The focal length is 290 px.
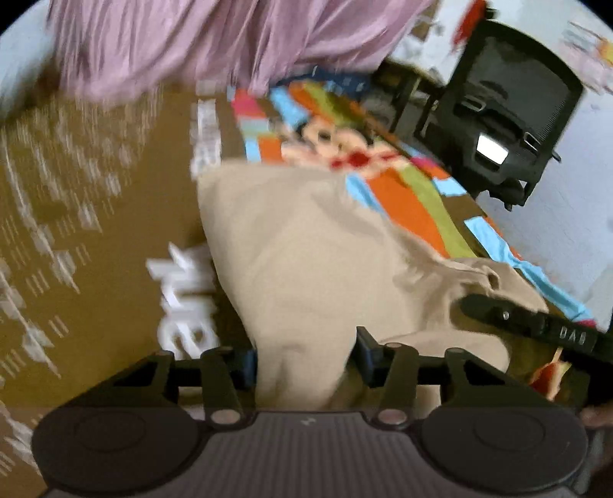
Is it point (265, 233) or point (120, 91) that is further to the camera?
point (120, 91)

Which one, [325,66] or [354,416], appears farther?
[325,66]

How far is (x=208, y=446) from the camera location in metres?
0.05

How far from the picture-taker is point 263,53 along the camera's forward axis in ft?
3.18

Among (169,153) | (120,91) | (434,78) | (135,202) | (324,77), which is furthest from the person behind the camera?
(324,77)

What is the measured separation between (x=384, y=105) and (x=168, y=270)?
1171 millimetres

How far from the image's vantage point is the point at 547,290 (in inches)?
14.77

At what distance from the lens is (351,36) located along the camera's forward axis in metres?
1.06

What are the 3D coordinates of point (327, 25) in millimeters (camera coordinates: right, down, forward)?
(82, -1110, 953)

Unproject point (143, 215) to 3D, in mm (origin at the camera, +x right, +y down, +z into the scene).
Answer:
(-222, -69, 329)

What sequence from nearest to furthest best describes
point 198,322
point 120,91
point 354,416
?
point 354,416
point 198,322
point 120,91

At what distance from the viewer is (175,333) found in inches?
8.95

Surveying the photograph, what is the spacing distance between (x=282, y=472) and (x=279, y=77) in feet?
4.33

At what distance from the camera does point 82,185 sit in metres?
0.33

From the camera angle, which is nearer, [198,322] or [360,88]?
[198,322]

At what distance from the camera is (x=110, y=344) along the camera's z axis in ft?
0.65

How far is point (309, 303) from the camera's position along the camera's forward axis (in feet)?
0.51

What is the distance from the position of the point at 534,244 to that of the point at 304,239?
206.2 centimetres

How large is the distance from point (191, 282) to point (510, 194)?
1.09 m

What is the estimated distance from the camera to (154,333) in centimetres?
22.3

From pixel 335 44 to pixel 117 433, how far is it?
1.52 meters

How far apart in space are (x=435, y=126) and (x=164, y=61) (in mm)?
1013

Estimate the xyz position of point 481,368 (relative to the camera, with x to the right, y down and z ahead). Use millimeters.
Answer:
(59, 35, 80)
